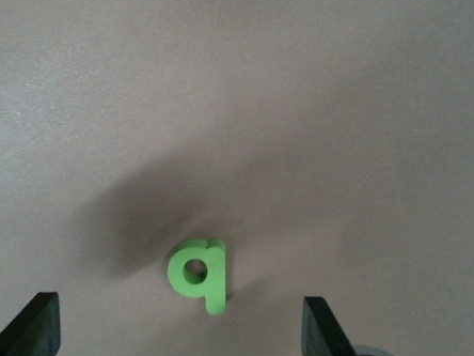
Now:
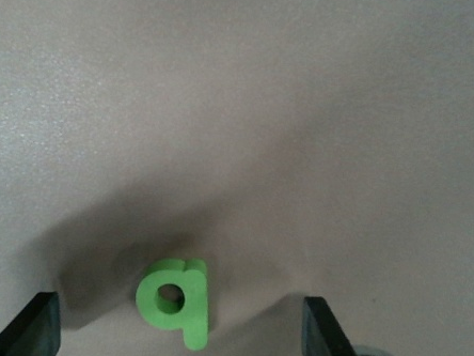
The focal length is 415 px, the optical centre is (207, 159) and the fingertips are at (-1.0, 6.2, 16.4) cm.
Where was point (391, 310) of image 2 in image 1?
[381, 286]
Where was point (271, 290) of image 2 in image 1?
[281, 264]
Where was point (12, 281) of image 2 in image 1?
[59, 251]
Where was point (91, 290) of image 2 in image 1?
[128, 260]
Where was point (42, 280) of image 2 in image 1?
[84, 250]
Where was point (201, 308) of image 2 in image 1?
[220, 281]
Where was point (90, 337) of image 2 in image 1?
[126, 301]
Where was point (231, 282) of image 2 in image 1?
[247, 256]
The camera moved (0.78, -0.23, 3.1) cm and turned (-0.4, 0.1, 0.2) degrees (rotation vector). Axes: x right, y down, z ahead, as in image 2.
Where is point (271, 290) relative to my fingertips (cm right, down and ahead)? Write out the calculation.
Same point in image 1: (281, 264)
Lens distortion: small
With the camera's turn undone = (281, 264) rotated by (0.4, -0.1, -0.2) degrees = (280, 261)
Parallax in y = 261 − 290 = -29 px
Pixels from centre = 261 − 159 = 102 px
Depth = (focal length × move down − pixels from centre × move ahead) / parallax = (415 × (-0.23) − 102 × 3.1) / (-29) = (-95.45 − 316.2) / (-29) = -411.65 / (-29) = 14.2 cm
Right of the camera = (x − centre x) × depth / focal length = (271 − 207) × 14.2 / 415 = 2.2 cm
Down from the camera = (y − centre y) × depth / focal length = (290 − 159) × 14.2 / 415 = 4.5 cm
From the fingertips = (right, down, depth) − fingertips = (2.2, 4.5, 14.2) − (-1.0, 6.2, 16.4) = (3.2, -1.7, -2.2) cm
Would closing now pinch that exact spot? no
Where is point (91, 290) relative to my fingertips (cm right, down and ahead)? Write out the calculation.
Same point in image 1: (128, 260)
Lens distortion: small
With the camera's turn undone = (128, 260) rotated by (0.4, -0.1, -0.2) degrees = (128, 257)
Parallax in x = 128 − 91 = 37 px
Pixels from centre = 128 − 207 = -79 px
Depth = (focal length × move right − pixels from centre × move ahead) / parallax = (415 × 0.78 − (-79) × 3.1) / 37 = (323.7 − (-244.9)) / 37 = 568.6 / 37 = 15.4 cm
Right of the camera = (x − centre x) × depth / focal length = (91 − 207) × 15.4 / 415 = -4.3 cm
Down from the camera = (y − centre y) × depth / focal length = (290 − 159) × 15.4 / 415 = 4.9 cm
From the fingertips = (right, down, depth) − fingertips = (-4.3, 4.9, 15.4) − (-1.0, 6.2, 16.4) = (-3.3, -1.3, -1.0) cm
Would closing now pinch that exact spot? maybe
